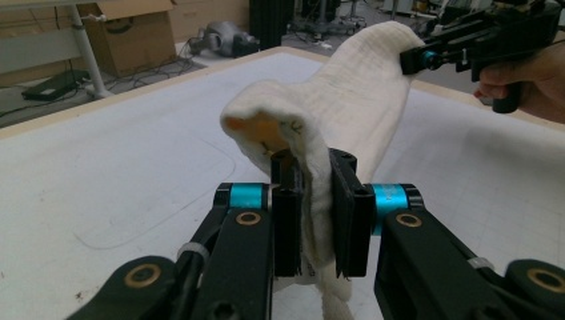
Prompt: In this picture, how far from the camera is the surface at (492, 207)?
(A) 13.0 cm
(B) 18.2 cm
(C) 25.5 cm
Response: C

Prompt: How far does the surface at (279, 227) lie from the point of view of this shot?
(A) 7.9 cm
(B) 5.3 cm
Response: A

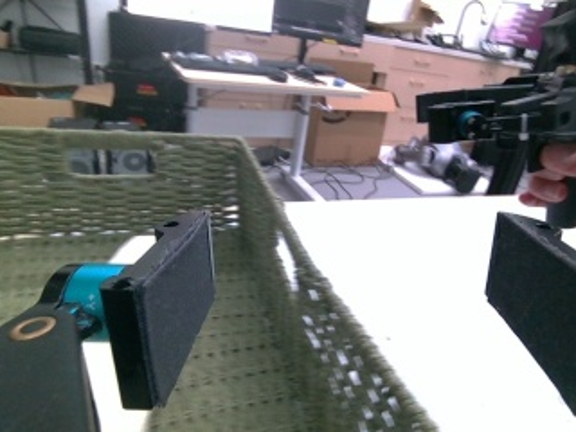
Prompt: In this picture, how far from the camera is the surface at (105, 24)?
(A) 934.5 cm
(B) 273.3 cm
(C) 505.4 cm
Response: B

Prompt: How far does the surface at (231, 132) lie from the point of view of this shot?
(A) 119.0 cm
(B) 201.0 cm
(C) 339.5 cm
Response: B

